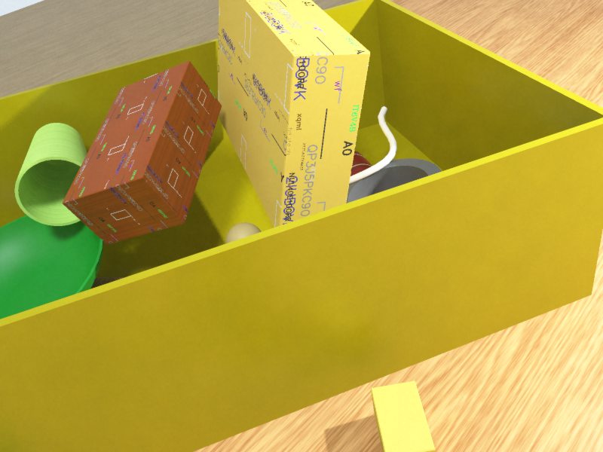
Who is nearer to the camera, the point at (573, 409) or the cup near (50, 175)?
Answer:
The point at (573, 409).
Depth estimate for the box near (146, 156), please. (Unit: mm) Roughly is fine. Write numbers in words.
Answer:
Five hundred thirteen millimetres.
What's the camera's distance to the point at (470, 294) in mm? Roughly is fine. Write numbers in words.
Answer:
Four hundred sixty-six millimetres.
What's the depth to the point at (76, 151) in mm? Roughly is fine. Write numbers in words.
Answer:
Five hundred ninety-four millimetres.
